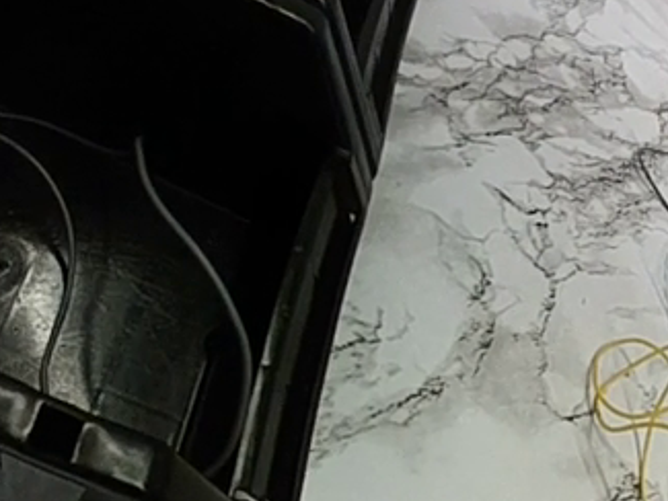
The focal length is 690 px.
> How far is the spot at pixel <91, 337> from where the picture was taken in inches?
7.0
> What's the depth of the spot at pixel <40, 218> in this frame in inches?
7.4
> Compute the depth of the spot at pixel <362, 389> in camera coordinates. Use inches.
8.3
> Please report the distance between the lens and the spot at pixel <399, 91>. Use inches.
11.3
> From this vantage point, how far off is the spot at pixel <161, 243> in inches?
8.0
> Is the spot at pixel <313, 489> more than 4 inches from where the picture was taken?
Yep.
